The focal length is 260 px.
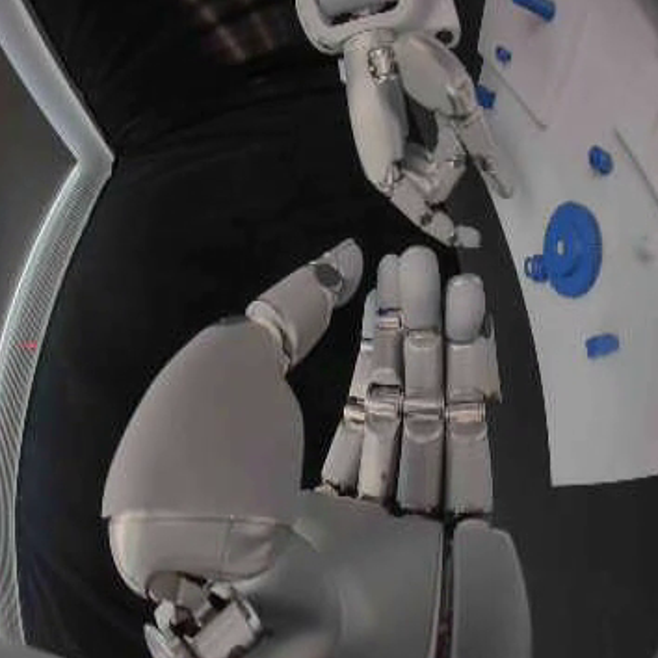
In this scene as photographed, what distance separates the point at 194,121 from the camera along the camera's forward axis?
1.102 metres

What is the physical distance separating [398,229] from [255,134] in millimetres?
738

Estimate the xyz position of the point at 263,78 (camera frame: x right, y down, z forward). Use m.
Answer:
(-0.296, -0.977, 0.984)

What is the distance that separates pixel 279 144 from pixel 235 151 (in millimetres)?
209

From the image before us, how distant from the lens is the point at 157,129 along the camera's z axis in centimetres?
111.1

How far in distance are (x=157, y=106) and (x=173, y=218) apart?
76.1cm

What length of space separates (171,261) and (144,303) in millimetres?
162

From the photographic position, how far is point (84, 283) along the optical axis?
87.3cm

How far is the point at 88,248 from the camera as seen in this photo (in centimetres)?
97.3

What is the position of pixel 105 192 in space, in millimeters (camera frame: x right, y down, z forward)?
(-1408, -739, 1140)

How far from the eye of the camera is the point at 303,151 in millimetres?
878

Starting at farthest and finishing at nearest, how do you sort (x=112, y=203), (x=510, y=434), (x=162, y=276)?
(x=112, y=203) → (x=162, y=276) → (x=510, y=434)

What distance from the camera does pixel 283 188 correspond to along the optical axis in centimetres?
82.6

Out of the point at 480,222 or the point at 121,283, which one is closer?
the point at 480,222

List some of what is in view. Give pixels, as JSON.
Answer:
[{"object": "blue gear", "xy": [571, 244]}]

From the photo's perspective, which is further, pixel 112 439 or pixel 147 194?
pixel 147 194

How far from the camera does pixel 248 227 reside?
792mm

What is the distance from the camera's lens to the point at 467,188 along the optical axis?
1.192ft
